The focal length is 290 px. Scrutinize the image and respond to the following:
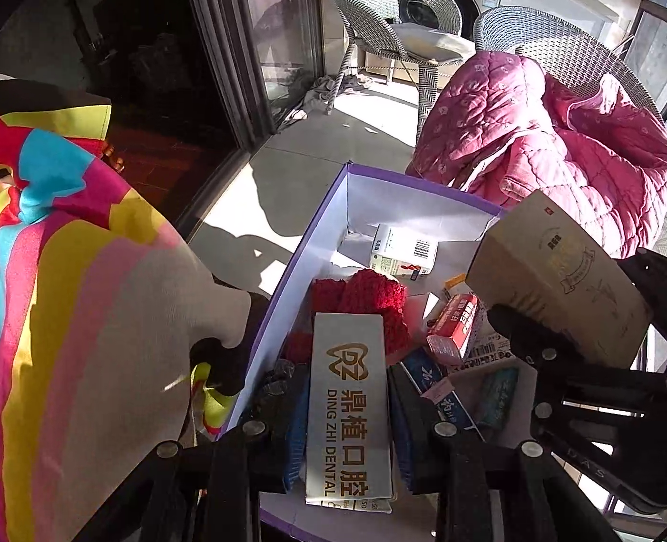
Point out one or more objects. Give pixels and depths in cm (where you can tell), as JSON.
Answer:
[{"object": "white carton", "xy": [404, 252], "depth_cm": 29.9}, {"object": "red-and-white packet", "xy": [456, 321], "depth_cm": 23.4}, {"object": "purple-edged storage box", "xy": [299, 254]}, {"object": "striped cloth", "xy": [66, 302]}, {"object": "narrow silver dental box", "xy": [348, 407], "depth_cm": 9.8}]

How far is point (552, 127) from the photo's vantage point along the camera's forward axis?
490 mm

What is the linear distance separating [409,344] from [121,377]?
0.798 ft

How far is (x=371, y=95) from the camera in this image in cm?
124.4

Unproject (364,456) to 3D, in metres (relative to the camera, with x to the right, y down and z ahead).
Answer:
(0.010, 0.063, 0.085)

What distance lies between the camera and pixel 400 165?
1032 mm

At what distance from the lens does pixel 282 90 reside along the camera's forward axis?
1.157m

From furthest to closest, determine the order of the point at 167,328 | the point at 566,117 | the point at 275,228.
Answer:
the point at 275,228
the point at 566,117
the point at 167,328

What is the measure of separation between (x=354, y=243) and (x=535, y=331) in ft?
0.863

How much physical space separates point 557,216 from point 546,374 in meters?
0.075

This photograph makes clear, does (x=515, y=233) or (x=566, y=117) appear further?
(x=566, y=117)

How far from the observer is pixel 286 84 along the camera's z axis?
3.824ft

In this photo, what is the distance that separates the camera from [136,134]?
4.241ft

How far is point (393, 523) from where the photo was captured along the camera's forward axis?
0.168 m

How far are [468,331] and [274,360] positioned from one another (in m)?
0.167

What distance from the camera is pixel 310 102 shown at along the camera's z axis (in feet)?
3.931

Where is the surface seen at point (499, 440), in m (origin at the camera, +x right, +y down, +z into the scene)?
(0.154, 0.155, 0.208)

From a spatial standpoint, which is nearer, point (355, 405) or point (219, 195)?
point (355, 405)
